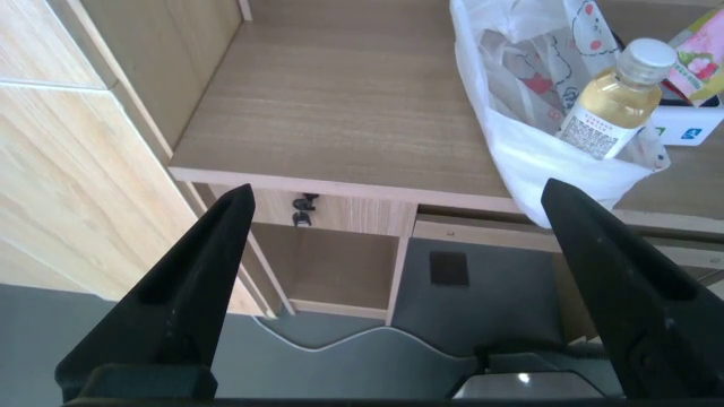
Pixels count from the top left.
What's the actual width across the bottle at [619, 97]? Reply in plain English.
Edge to edge, the bottle at [619, 97] spans 58 millimeters.

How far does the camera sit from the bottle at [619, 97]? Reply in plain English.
The bottle at [619, 97] is at a depth of 324 millimeters.

